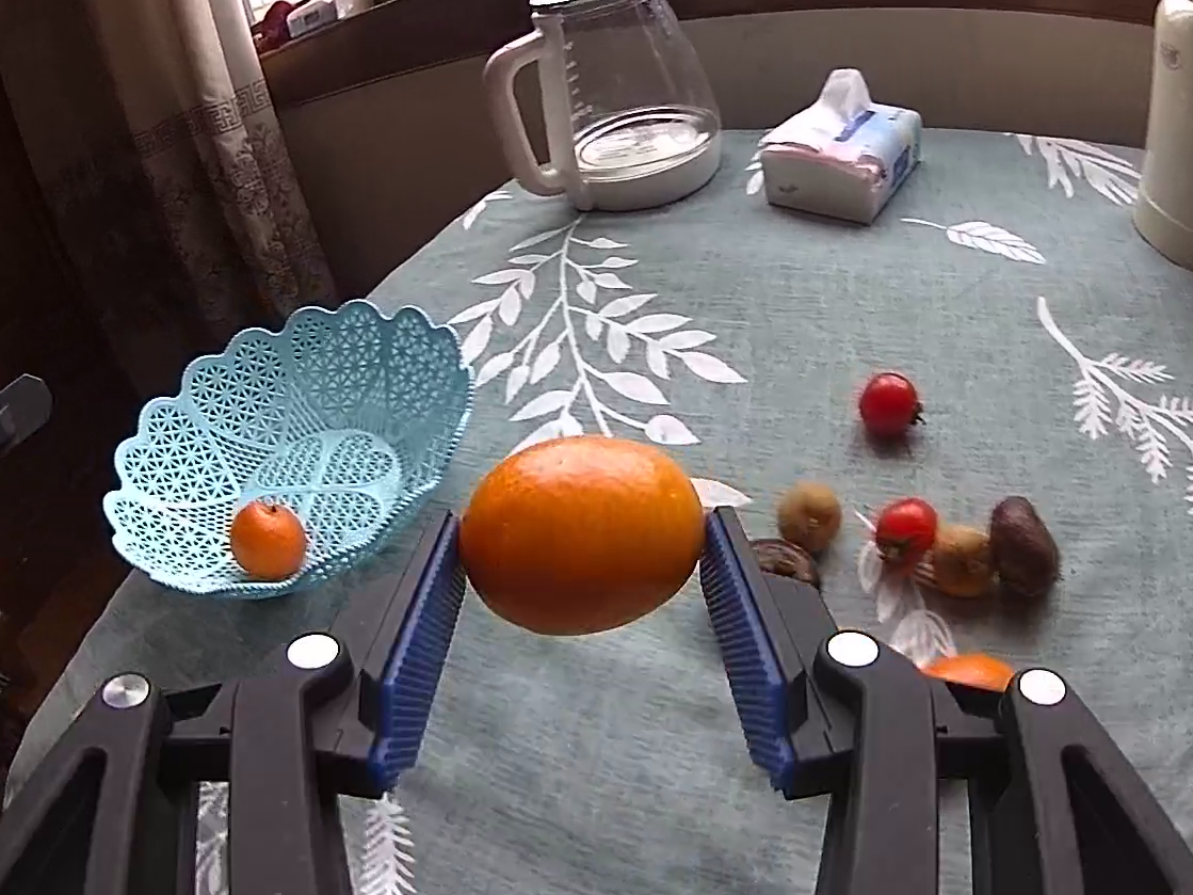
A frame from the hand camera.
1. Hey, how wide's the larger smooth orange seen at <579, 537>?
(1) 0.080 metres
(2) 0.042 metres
2
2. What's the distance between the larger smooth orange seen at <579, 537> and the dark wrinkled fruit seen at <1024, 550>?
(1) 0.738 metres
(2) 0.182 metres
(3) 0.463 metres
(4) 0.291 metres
2
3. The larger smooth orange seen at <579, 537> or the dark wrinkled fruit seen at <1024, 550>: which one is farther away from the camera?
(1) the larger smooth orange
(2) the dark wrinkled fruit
2
